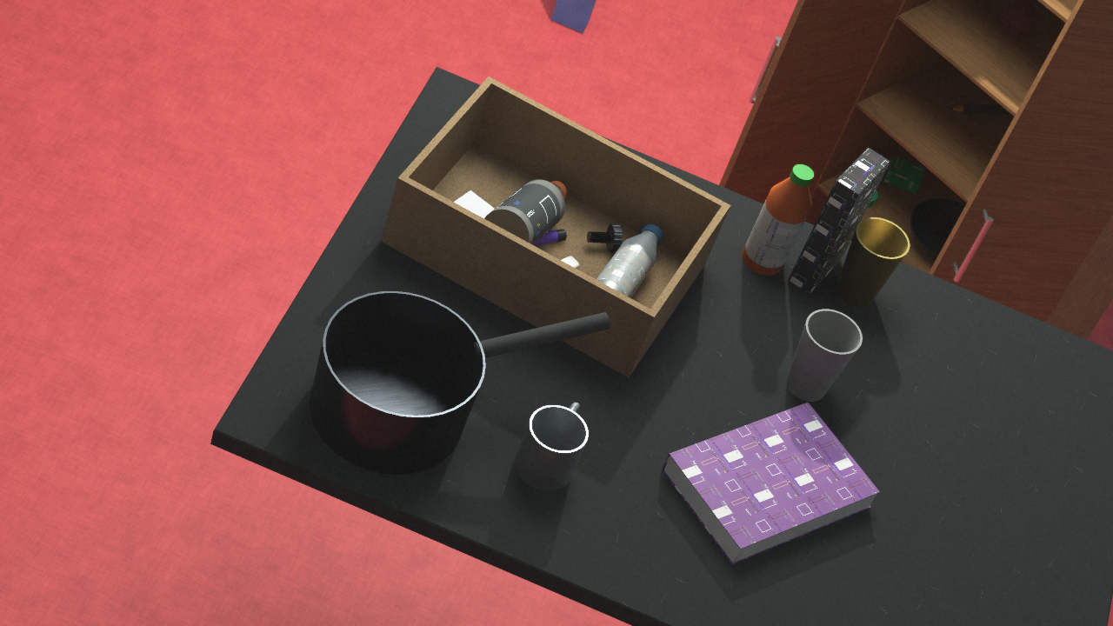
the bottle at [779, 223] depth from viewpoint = 3.0 m.
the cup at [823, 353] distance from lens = 2.8 m.
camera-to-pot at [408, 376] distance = 2.7 m.
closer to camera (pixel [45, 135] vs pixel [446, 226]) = Pixel [446, 226].
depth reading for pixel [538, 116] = 3.0 m.
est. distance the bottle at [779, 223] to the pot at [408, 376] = 0.6 m.
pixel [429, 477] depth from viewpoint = 2.6 m.
